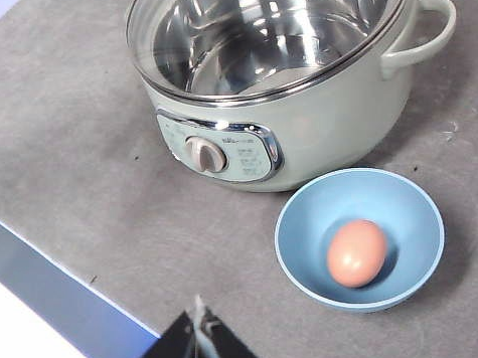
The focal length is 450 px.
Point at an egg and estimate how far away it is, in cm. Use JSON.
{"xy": [356, 253], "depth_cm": 35.0}
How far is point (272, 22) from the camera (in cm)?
45.8
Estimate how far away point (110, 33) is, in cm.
67.3
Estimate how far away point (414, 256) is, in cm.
34.9
